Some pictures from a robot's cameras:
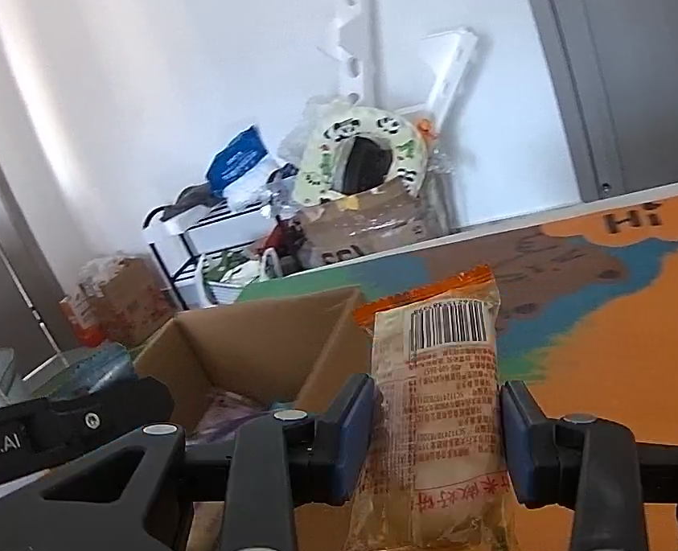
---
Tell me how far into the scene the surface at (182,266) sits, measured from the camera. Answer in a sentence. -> The surface at (182,266) appears at a camera distance of 241 cm.
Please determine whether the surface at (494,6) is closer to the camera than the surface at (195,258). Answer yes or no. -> Yes
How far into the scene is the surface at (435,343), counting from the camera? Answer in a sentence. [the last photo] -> Relative to the camera, the surface at (435,343) sits at a depth of 15 cm.
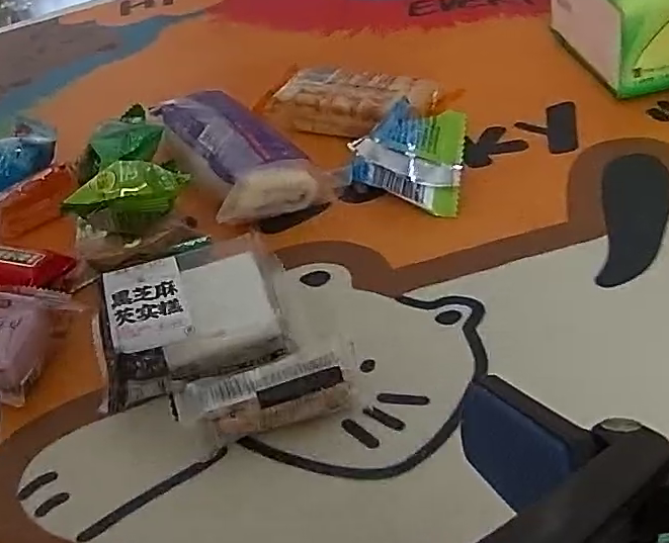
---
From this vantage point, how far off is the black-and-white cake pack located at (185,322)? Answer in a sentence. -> From where the picture was taken, the black-and-white cake pack located at (185,322) is about 27 cm away.
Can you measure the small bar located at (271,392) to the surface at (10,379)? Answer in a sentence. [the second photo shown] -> The straight-line distance between the small bar located at (271,392) and the surface at (10,379) is 10 cm.
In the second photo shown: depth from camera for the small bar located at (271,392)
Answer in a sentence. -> The scene depth at the small bar located at (271,392) is 25 cm.
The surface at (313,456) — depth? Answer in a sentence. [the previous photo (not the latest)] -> The surface at (313,456) appears at a camera distance of 10 cm.
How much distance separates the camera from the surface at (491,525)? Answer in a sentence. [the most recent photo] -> The distance between the lens and the surface at (491,525) is 22 cm.
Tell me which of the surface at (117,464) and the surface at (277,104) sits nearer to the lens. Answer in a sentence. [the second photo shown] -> The surface at (117,464) and the surface at (277,104) differ in depth, and the closer of them is the surface at (117,464).
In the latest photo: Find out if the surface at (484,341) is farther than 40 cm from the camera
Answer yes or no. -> No
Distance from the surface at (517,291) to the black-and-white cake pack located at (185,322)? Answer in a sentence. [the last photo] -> Going straight from the black-and-white cake pack located at (185,322) to the surface at (517,291) covers 13 cm.
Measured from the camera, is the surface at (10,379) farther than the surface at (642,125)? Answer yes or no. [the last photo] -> No
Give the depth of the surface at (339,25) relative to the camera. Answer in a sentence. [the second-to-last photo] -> The camera is separated from the surface at (339,25) by 175 cm.
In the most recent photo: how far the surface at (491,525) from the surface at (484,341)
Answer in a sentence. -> A straight line from the surface at (491,525) to the surface at (484,341) would be 8 cm long.
